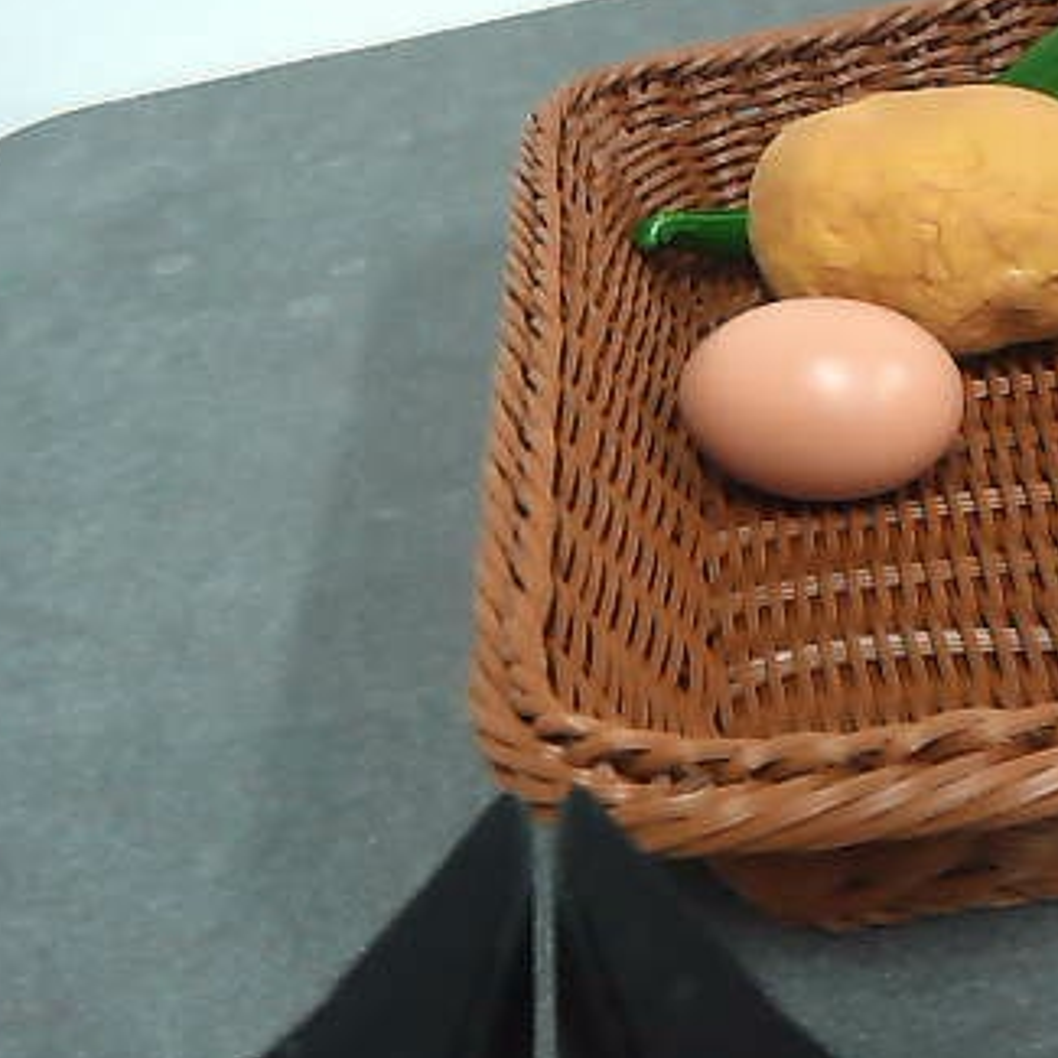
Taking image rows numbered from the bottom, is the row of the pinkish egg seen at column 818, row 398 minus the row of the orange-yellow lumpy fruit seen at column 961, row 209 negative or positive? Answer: negative
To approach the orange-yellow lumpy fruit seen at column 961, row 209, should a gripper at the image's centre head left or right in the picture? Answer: right
